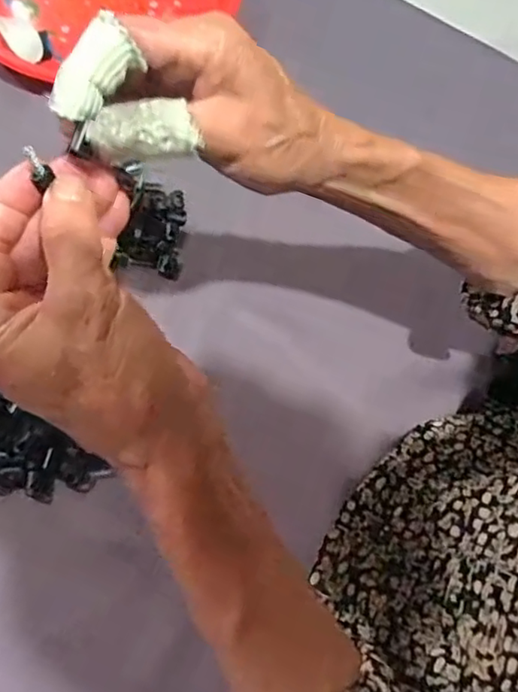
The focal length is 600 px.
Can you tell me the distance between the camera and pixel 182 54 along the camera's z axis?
219mm

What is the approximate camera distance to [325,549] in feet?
1.218

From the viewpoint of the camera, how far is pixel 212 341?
1.390 ft

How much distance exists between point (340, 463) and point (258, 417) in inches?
2.44

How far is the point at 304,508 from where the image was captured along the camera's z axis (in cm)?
39.4

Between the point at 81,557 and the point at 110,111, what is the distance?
265 mm

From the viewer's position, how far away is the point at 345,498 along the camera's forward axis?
0.397 meters

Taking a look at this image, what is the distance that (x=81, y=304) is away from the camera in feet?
0.649

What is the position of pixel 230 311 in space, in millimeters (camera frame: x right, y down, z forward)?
(-21, -26, 432)

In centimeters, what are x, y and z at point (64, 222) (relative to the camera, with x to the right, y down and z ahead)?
(-7.0, -4.5, 21.0)

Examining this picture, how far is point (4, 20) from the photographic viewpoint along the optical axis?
1.543 feet

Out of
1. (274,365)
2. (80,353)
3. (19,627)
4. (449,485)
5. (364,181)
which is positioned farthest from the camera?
(274,365)

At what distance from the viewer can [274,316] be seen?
43.7 centimetres

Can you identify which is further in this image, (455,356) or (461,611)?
(455,356)

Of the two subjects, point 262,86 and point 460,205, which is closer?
point 262,86

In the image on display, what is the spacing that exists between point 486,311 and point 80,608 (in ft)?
0.959

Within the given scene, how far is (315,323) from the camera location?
440mm

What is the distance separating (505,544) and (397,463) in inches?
3.57

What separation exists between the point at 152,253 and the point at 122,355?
0.241m

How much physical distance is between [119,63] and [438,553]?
0.973 feet

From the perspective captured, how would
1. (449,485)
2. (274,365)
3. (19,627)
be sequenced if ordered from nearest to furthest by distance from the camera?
(19,627) < (449,485) < (274,365)

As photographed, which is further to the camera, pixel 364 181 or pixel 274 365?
pixel 274 365

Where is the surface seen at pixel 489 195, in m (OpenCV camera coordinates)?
(0.119, -0.079, 0.312)
